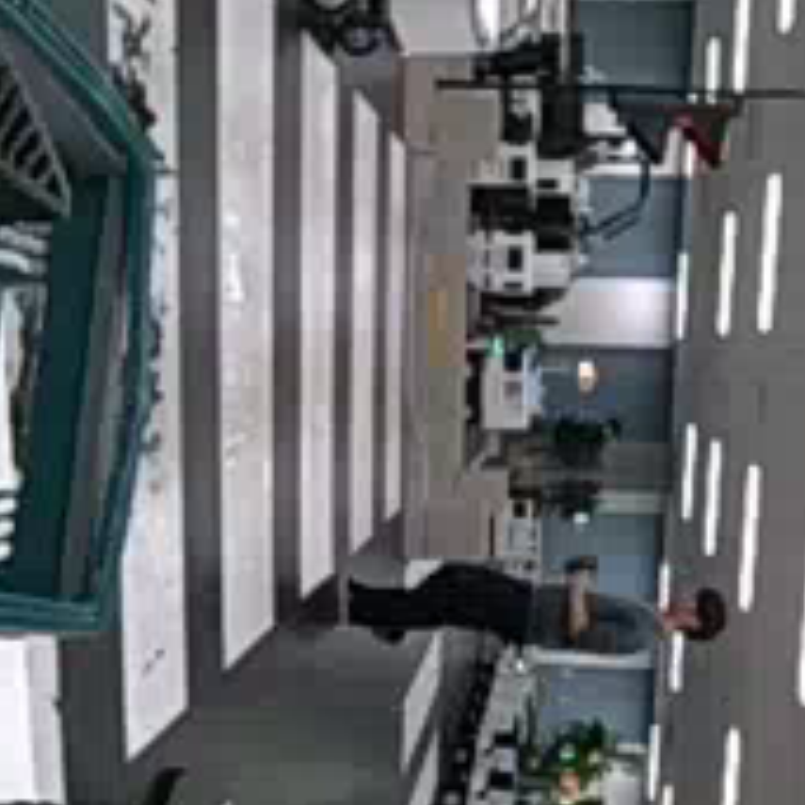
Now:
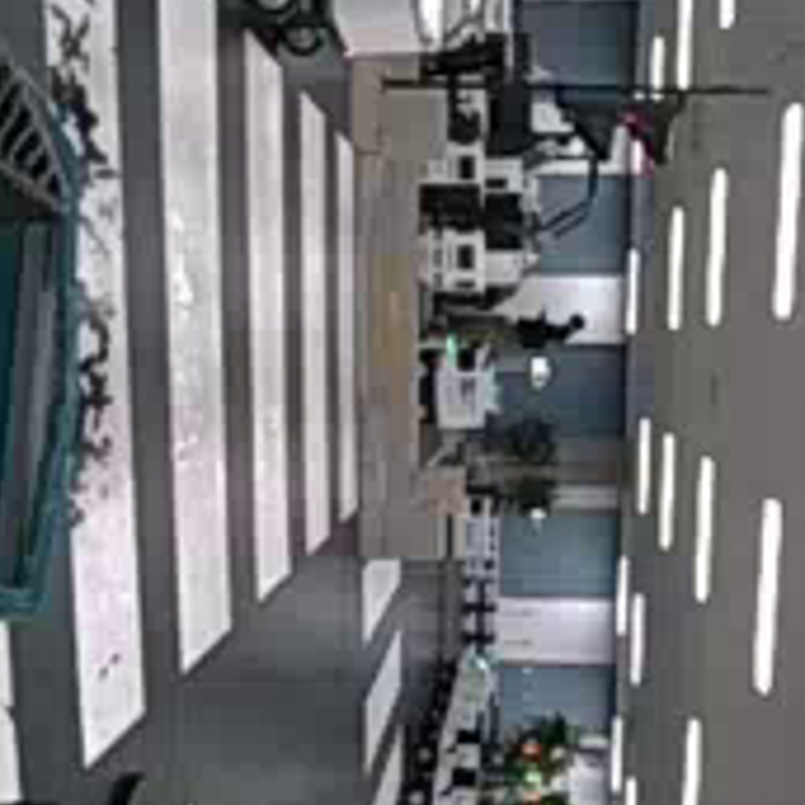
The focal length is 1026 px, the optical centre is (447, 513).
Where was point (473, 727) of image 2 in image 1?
[510, 730]
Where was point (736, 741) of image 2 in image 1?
[777, 754]
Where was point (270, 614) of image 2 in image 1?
[312, 612]
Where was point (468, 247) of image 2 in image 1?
[517, 248]
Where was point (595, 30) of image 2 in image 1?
[651, 31]
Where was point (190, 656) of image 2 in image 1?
[233, 654]
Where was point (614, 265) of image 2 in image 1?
[663, 269]
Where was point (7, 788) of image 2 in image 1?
[51, 784]
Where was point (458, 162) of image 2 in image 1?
[510, 163]
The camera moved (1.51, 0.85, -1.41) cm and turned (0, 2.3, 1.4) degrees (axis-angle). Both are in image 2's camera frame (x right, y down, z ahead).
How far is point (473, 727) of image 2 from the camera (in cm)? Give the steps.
Match in image 1: (510, 730)
Lens distortion: small
Corrected for the turn = (510, 730) rotated by (0, -2.3, -1.4) degrees = (474, 729)
Disparity in y = 729 − 727 = 2 px, too small to triangulate
Estimated depth ≈ 1084.7 cm
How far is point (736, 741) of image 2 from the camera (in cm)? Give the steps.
Match in image 1: (777, 754)
Lens distortion: small
Corrected for the turn = (777, 754) rotated by (0, -2.3, -1.4) degrees = (738, 744)
Disparity in y = 744 − 741 = 3 px, too small to triangulate
Estimated depth ≈ 730.1 cm
